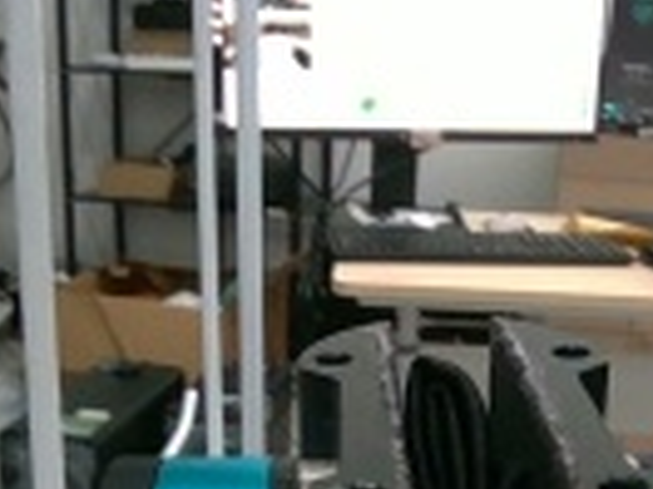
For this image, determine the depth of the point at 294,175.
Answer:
10.0 ft
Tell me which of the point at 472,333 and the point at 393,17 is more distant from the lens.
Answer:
the point at 472,333
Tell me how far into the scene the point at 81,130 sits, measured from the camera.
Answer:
11.4 ft
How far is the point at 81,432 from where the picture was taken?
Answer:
5.3 ft
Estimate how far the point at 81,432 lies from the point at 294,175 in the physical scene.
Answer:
5.0 ft
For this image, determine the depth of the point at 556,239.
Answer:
5.3 ft
